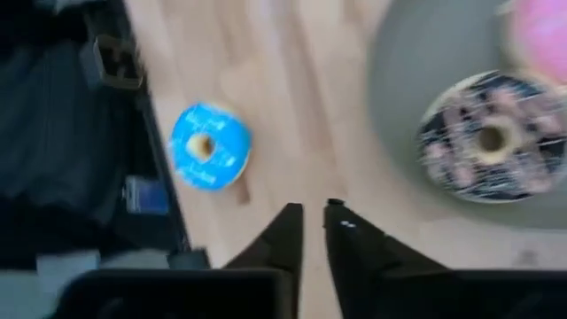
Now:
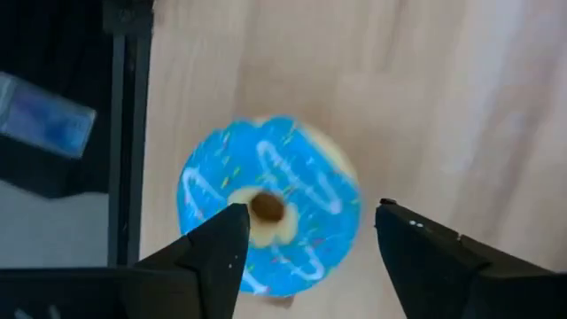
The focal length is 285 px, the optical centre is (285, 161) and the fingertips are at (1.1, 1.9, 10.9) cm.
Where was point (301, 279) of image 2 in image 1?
[226, 168]
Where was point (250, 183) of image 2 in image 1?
[192, 133]
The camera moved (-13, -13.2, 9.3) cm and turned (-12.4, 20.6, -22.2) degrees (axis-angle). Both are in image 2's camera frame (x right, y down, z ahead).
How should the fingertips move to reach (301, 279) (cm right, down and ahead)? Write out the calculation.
In image 1: (226, 168)
Lens distortion: small
Corrected for the turn = (226, 168) rotated by (12.4, -20.6, 22.2) degrees = (119, 53)
Shift in y = 53 − 279 = -226 px
Pixels from centre = 53 − 161 = -108 px
Depth = (focal length × move down − pixels from centre × move ahead) ÷ shift = (285 × (-13.2) − (-108) × 9.3) ÷ (-226) = (-3762 − (-1004.4)) ÷ (-226) = -2757.6 ÷ (-226) = 12.2 cm
Right of the camera = (x − centre x) × depth ÷ focal length = (301 − 285) × 12.2 ÷ 285 = 0.7 cm
Down from the camera = (y − centre y) × depth ÷ focal length = (279 − 161) × 12.2 ÷ 285 = 5.1 cm
Offset = (right, down, depth) − fingertips = (0.7, 5.1, 12.2) − (1.1, 1.9, 10.9) = (-0.4, 3.2, 1.3) cm
Between the fingers? no
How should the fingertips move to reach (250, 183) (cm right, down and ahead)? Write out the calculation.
In image 1: (192, 133)
Lens distortion: small
Corrected for the turn = (192, 133) rotated by (12.4, -20.6, 22.2) degrees = (86, -11)
Shift in y = -11 − 183 = -194 px
Pixels from centre = -11 − 161 = -172 px
Depth = (focal length × move down − pixels from centre × move ahead) ÷ shift = (285 × (-13.2) − (-172) × 9.3) ÷ (-194) = (-3762 − (-1599.6)) ÷ (-194) = -2162.4 ÷ (-194) = 11.1 cm
Right of the camera = (x − centre x) × depth ÷ focal length = (250 − 285) × 11.1 ÷ 285 = -1.4 cm
Down from the camera = (y − centre y) × depth ÷ focal length = (183 − 161) × 11.1 ÷ 285 = 0.9 cm
Offset = (right, down, depth) − fingertips = (-1.4, 0.9, 11.1) − (1.1, 1.9, 10.9) = (-2.5, -1.0, 0.2) cm
Between the fingers? maybe
